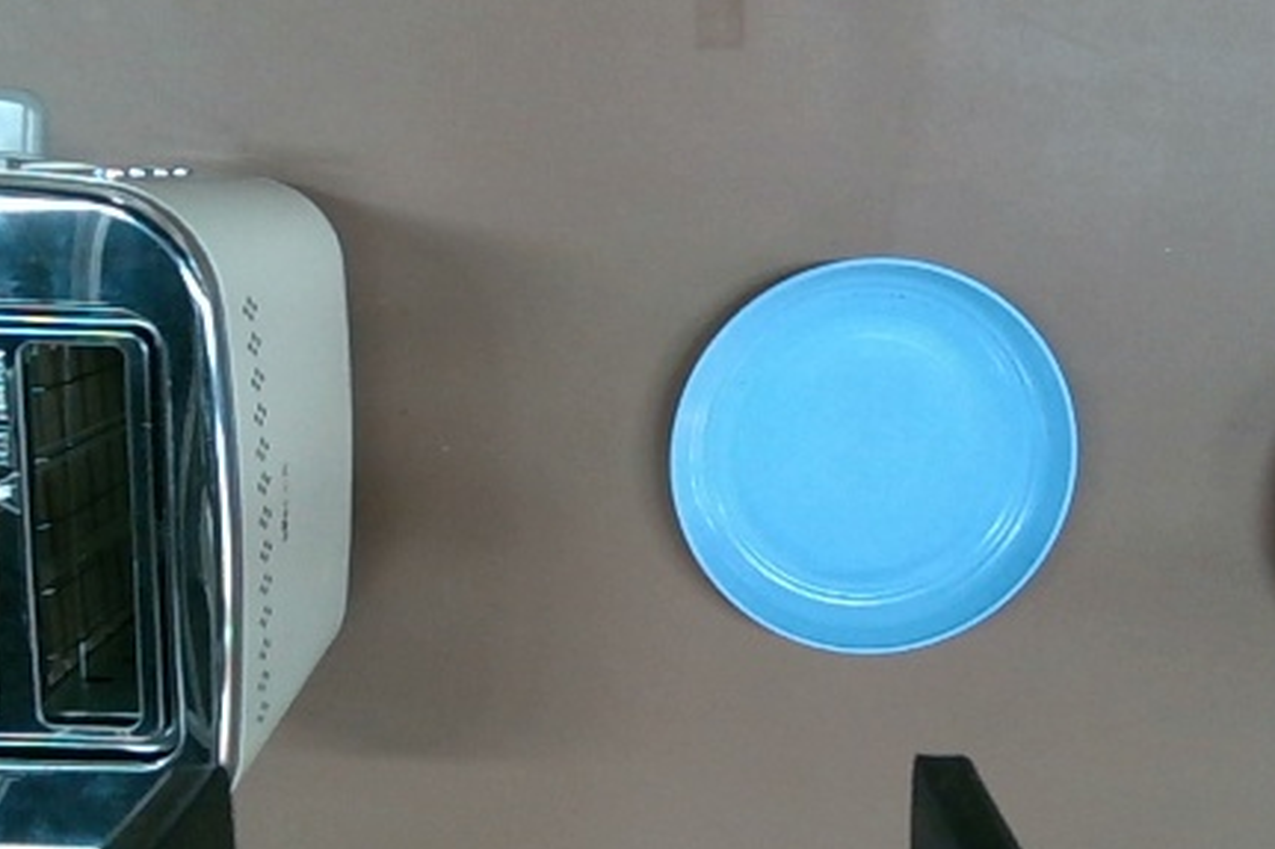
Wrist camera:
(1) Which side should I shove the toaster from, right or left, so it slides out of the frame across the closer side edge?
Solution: right
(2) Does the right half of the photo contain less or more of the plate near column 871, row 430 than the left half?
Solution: more
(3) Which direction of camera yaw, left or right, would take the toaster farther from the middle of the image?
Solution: right
